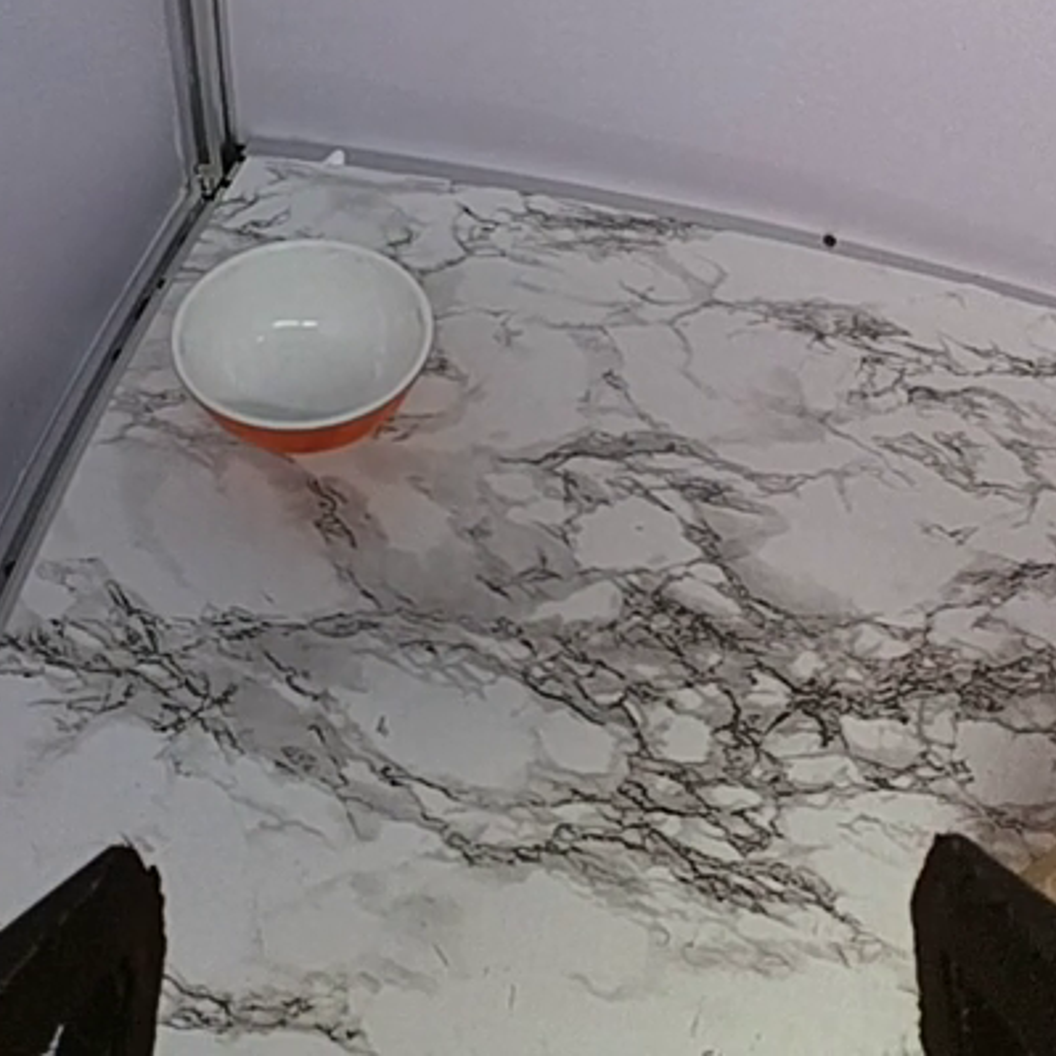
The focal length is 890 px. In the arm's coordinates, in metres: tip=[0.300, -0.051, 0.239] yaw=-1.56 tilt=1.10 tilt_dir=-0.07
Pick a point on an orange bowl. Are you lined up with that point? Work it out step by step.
Orange bowl: pixel (303, 342)
Going straight down, the gripper lands at: (451, 991)
Offset right in the picture: about -0.083 m
Offset up in the picture: about 0.284 m
Picture right, in the arm's axes = (cos(yaw), sin(yaw)) = (cos(-1.56), sin(-1.56)) = (0.011, -1.000)
Picture up, in the arm's axes = (-sin(yaw), cos(yaw)) = (1.000, 0.011)
Move = offset right * picture right + offset up * picture up = -0.083 * (0.011, -1.000) + 0.284 * (1.000, 0.011) = (0.283, 0.086) m
Goal = tip + move = (0.300, -0.051) + (0.283, 0.086) = (0.583, 0.035) m
Length of the move = sqrt(0.283^2 + 0.086^2) = 0.296 m
Lined up (within 0.02 m)? 0.296 >= 0.02, so no
